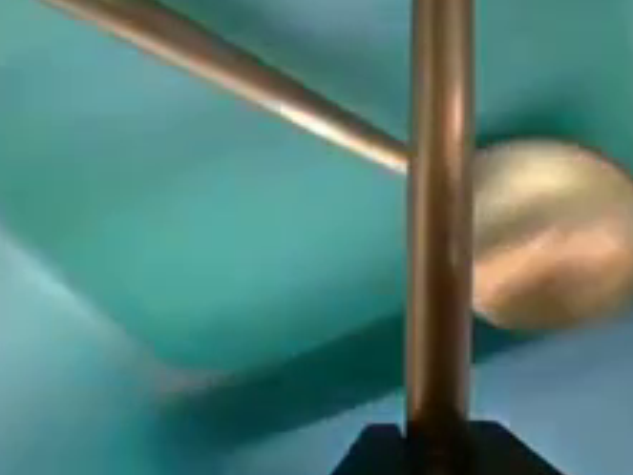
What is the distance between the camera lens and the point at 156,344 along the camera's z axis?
17.9cm

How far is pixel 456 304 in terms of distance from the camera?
100mm

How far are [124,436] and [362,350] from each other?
51 mm

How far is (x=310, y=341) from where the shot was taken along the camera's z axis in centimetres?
18.9

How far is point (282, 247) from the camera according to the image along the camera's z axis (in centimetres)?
16.3

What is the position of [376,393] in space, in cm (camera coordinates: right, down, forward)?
(1.2, 3.2, 18.9)

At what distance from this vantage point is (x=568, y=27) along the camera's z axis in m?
0.138

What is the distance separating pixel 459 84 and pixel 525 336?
8.4 centimetres

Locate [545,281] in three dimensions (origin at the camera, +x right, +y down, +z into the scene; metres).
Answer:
(0.041, 0.008, 0.164)

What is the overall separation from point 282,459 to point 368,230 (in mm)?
53

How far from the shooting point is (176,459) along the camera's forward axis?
18.6cm

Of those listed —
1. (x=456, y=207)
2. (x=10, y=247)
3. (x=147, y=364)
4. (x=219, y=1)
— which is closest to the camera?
(x=456, y=207)

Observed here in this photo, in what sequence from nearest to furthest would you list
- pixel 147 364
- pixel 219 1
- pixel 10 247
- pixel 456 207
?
pixel 456 207, pixel 219 1, pixel 10 247, pixel 147 364

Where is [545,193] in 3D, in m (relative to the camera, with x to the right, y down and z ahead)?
(0.039, -0.007, 0.158)

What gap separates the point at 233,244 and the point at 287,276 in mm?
15

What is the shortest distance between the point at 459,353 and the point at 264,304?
0.080 metres

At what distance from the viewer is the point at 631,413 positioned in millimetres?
165

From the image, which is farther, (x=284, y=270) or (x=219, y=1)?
(x=284, y=270)

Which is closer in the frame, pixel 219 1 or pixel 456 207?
pixel 456 207

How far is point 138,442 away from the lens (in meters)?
0.182

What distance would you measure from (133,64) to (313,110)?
1.04 inches

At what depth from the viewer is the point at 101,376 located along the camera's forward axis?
0.567 feet
